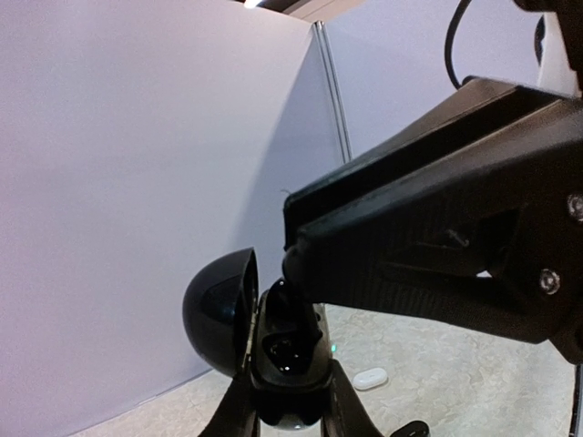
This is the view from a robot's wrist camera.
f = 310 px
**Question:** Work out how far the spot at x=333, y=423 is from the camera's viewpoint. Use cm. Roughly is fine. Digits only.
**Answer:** 7

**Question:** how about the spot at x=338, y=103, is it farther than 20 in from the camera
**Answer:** yep

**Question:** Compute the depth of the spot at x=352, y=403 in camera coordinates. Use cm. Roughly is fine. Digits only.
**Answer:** 7

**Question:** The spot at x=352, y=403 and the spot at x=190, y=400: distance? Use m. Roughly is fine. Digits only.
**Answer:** 0.63

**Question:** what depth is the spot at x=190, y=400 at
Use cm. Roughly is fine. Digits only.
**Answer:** 55

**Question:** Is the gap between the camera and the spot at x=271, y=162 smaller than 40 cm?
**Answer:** nope

